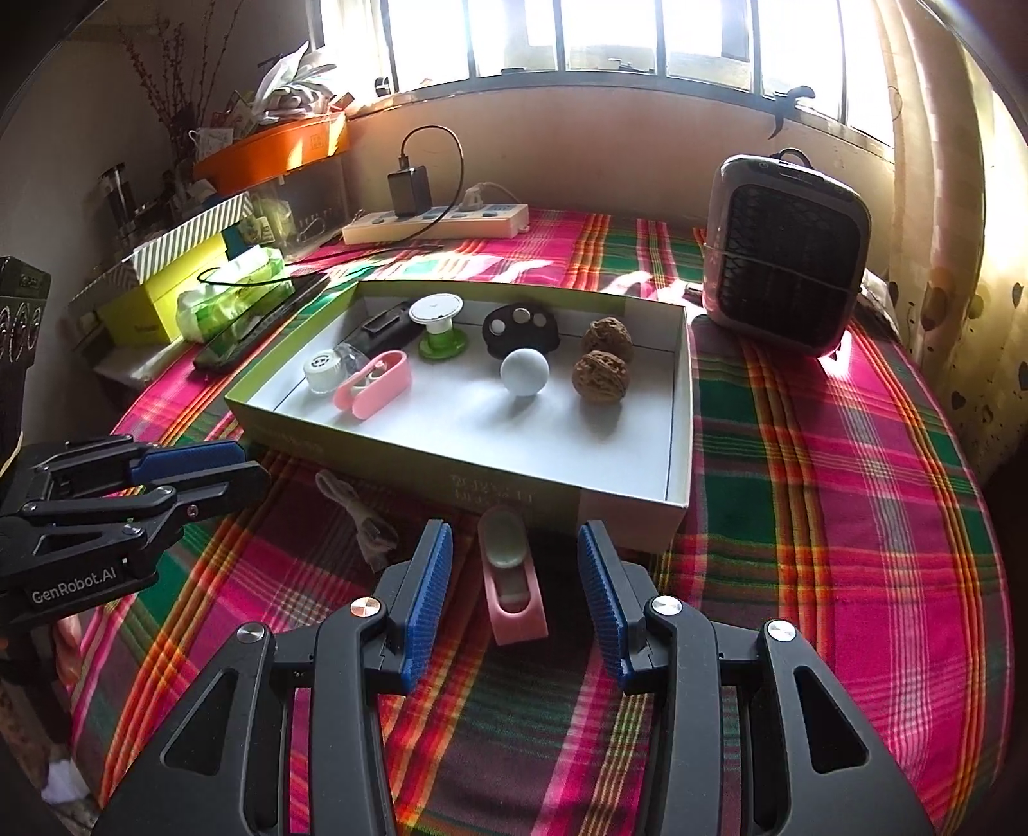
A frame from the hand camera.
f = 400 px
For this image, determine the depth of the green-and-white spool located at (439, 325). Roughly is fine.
About 0.23m.

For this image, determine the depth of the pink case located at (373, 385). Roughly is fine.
About 0.21m.

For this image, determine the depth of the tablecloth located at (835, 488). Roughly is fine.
About 0.15m.

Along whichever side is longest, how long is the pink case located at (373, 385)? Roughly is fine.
About 0.05m.

